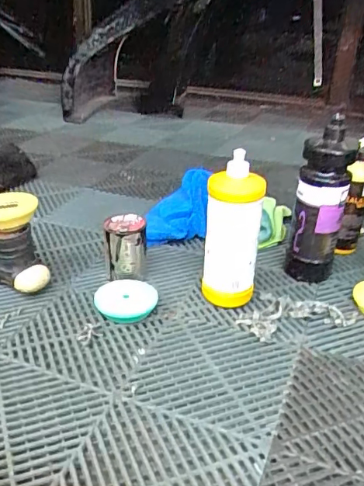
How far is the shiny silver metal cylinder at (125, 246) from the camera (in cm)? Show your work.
Edge pixels: (123, 213), (126, 279)
Real size ≈ 11.6 cm
Size in the image = √((126 − 123)² + (279 − 213)²) = 66 px
Focal length ≈ 490 px
Distance = focal length × real size / size in the image = 490 × 11.6 / 66 = 86.1 cm
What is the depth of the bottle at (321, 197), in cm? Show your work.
Edge pixels: (338, 111), (303, 281)
Real size ≈ 29.1 cm
Size in the image = √((338 − 303)² + (281 − 111)²) = 174 px
Distance = focal length × real size / size in the image = 490 × 29.1 / 174 = 81.9 cm
